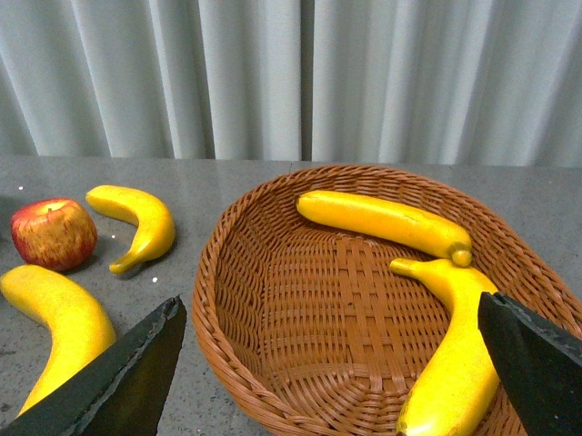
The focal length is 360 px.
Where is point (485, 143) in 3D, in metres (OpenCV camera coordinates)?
(0.340, -0.140, 0.632)

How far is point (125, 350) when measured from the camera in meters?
0.075

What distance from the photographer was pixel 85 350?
22.9 centimetres

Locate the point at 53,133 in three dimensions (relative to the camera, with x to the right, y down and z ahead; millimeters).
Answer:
(-435, -161, 654)

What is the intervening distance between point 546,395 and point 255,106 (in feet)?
1.999

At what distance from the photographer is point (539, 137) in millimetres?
592

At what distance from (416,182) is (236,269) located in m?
0.221

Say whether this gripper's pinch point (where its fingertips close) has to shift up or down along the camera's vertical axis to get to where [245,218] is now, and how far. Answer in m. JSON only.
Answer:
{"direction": "up", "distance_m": 0.026}

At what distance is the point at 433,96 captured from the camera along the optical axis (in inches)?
23.70

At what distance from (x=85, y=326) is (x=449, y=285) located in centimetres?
27.1

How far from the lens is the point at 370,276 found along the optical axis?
0.339 meters

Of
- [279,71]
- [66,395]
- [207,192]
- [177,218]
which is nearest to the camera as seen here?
[66,395]

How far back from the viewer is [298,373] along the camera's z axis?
0.811 ft

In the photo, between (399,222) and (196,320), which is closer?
(196,320)

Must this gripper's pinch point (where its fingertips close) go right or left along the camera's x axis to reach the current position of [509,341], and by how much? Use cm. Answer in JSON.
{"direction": "right", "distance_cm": 4.5}

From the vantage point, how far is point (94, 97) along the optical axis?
0.638 m

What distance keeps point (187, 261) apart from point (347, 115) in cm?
39.0

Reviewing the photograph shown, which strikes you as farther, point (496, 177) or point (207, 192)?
point (496, 177)

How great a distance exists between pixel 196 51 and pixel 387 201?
408 millimetres

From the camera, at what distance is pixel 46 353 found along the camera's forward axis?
0.278 metres

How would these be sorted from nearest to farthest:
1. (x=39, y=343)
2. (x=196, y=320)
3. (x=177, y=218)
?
(x=196, y=320), (x=39, y=343), (x=177, y=218)

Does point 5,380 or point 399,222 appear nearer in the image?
point 5,380

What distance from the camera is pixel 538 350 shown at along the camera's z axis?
7.8 cm

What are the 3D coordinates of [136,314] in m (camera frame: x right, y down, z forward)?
(-0.135, 0.081, 0.314)

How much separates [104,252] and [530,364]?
0.408 metres

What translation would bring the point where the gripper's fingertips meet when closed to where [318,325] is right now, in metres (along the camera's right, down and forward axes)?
(0.014, 0.059, 0.186)

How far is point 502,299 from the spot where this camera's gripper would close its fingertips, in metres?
0.047
